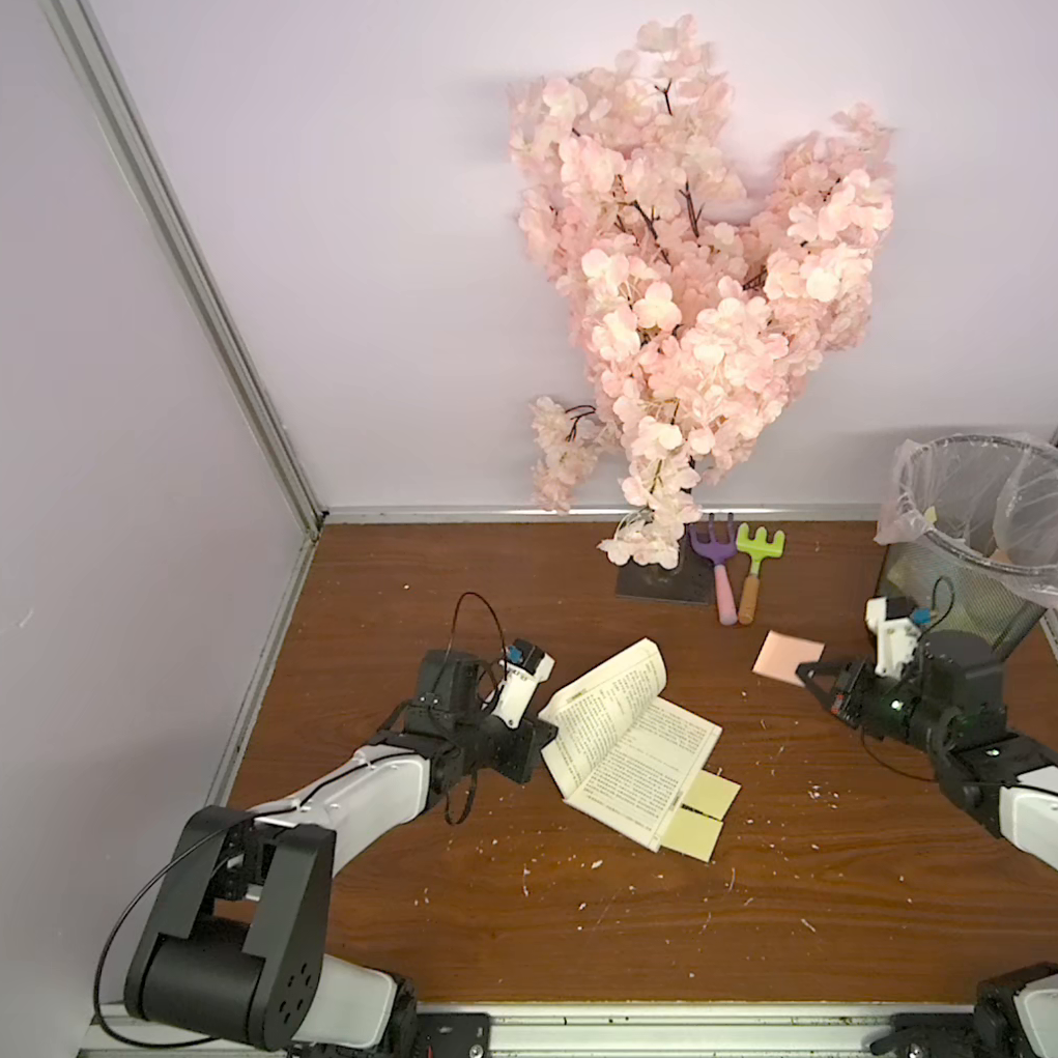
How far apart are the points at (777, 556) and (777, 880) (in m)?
0.497
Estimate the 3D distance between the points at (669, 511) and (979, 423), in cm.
62.8
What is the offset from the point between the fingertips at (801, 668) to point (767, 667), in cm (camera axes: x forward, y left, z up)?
3.4, 3.2, -0.3
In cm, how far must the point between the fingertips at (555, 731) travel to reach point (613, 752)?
8.7
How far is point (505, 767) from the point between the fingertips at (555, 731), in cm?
10.3
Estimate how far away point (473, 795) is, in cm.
81.8
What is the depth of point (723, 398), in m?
0.651
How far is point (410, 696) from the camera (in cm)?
72.7
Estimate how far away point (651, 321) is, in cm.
67.4
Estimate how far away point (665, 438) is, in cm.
72.1
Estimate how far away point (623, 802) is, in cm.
91.4
